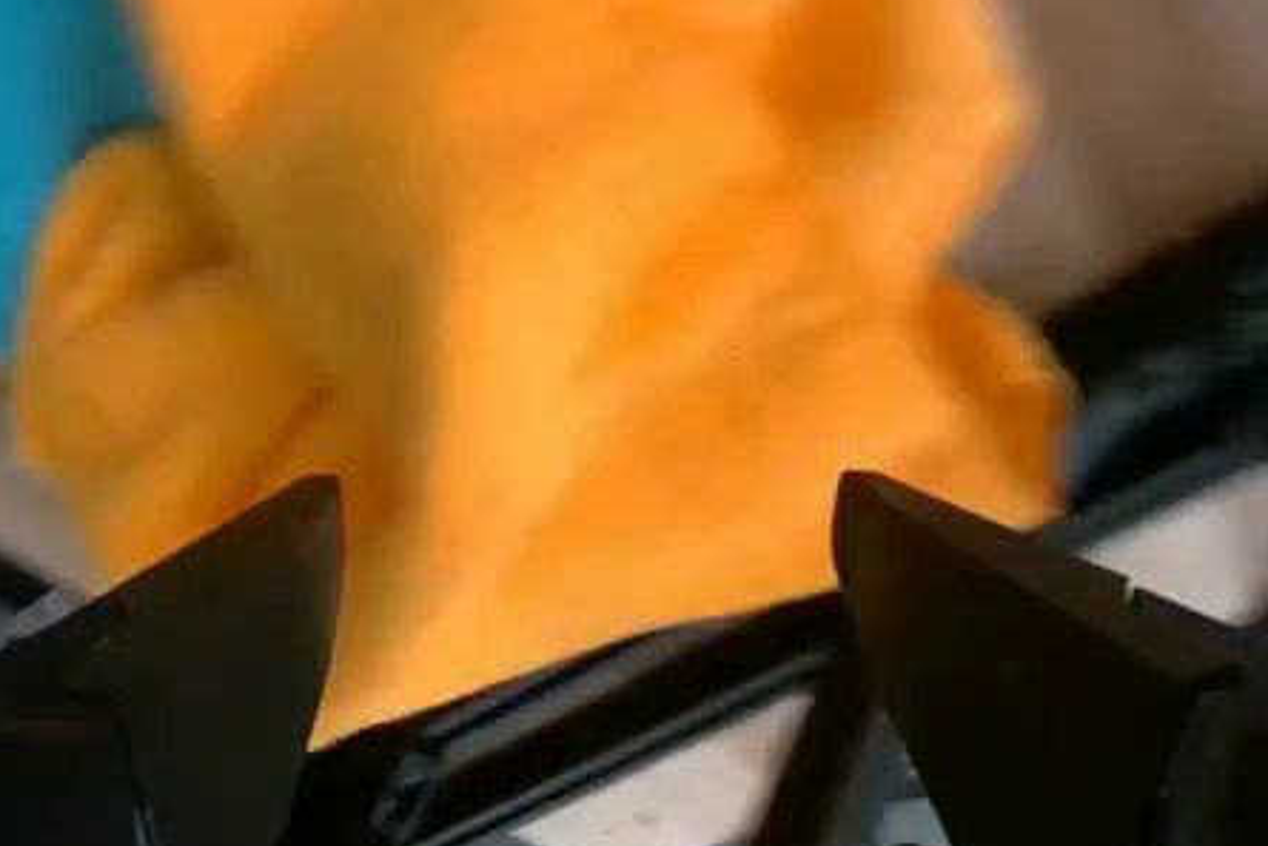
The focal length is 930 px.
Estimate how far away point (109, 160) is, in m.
0.175
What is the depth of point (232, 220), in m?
0.166
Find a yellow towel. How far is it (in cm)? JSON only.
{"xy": [500, 269], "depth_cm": 14.5}
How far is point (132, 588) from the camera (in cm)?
7.6
